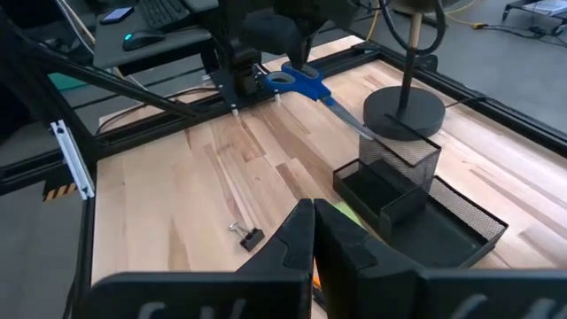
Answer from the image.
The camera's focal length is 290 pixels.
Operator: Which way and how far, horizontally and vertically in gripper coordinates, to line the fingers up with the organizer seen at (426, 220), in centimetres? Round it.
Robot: 18 centimetres right; 16 centimetres down.
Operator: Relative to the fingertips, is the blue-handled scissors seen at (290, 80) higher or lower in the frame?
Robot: Higher.
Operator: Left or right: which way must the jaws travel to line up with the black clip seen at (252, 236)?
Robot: Left.
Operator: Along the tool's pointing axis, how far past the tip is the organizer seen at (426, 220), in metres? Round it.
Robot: Approx. 0.25 metres.
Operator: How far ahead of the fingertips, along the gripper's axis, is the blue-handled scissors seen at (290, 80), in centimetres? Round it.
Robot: Approx. 30 centimetres.
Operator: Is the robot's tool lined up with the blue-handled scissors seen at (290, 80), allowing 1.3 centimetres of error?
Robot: Nope.
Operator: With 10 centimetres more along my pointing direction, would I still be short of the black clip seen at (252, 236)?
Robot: Yep.
